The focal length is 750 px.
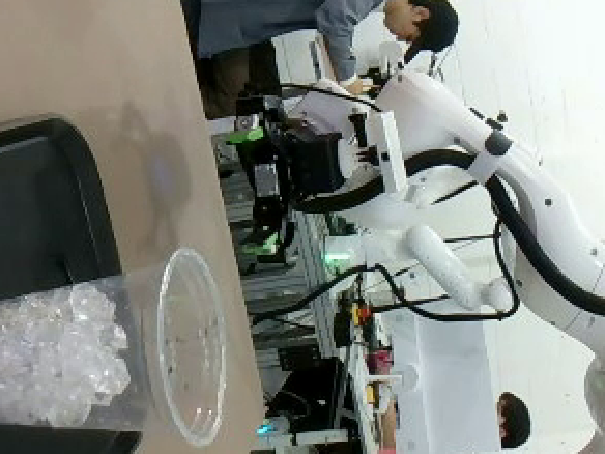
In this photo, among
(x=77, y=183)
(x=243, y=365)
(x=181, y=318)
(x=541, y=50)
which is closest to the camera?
(x=181, y=318)

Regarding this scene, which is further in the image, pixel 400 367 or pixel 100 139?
pixel 400 367

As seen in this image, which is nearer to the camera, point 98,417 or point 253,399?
point 98,417

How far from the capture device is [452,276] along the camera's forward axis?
8.211 feet

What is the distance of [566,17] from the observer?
379.5 centimetres

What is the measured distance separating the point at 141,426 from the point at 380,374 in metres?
2.52

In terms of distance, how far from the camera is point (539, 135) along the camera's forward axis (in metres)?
3.97

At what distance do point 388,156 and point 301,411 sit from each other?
2.38 m

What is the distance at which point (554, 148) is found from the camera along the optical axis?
3971 mm

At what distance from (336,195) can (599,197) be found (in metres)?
3.57

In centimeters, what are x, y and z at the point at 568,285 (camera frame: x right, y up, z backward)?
(27.5, -5.3, -73.9)

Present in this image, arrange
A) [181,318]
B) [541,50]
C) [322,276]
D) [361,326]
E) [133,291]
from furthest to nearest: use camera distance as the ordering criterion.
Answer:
[541,50] > [361,326] > [322,276] > [181,318] > [133,291]

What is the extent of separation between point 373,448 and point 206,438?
8.072 feet

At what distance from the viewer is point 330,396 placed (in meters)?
2.95

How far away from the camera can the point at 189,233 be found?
2.745 ft

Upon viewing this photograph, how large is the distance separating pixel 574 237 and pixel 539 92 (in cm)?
337.0

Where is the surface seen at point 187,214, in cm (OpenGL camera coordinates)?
(-12.9, 1.6, -83.5)

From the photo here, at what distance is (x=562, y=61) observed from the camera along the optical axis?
385.5cm

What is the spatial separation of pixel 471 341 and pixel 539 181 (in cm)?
187.1

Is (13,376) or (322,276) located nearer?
(13,376)

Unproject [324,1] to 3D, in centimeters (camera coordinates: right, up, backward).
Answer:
(7.7, 73.9, -237.3)

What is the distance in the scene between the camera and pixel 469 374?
100.16 inches

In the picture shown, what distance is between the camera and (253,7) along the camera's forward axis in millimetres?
2374
